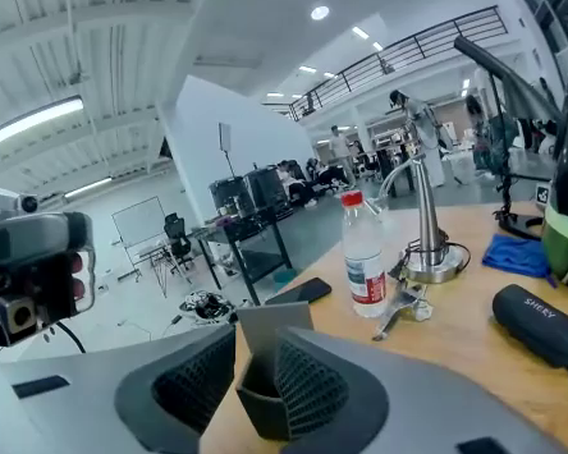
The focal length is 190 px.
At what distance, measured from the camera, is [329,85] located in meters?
4.831

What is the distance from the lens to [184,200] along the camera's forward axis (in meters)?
4.706

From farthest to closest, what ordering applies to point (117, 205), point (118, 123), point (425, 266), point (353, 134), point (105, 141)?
point (353, 134), point (117, 205), point (105, 141), point (118, 123), point (425, 266)

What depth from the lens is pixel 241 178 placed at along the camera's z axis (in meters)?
3.263

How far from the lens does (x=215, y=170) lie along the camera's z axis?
3.158 m

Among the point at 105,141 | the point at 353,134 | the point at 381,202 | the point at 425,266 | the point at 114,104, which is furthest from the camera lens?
the point at 353,134

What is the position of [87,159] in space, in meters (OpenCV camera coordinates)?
(-4.051, -1.536, 2.756)

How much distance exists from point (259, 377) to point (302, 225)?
3136 millimetres

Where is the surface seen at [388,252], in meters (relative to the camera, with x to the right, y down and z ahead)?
(0.301, 0.070, 0.531)

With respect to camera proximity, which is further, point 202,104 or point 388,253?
point 202,104

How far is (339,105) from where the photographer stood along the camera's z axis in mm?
4825

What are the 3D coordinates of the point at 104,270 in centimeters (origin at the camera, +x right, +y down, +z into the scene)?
(-441.6, 103.9, 350.5)

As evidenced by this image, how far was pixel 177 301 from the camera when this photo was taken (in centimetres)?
246.8

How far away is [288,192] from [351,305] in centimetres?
386.3

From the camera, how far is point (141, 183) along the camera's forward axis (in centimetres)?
413.0

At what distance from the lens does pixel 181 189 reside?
4.661 metres

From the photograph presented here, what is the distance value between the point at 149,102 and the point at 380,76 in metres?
5.412

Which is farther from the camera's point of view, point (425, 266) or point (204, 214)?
point (204, 214)

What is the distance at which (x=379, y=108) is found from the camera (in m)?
4.589

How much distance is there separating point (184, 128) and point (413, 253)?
344.6 centimetres

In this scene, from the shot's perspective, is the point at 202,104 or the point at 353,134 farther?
the point at 353,134

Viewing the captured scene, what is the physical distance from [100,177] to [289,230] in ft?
14.787

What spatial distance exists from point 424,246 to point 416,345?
0.227 m
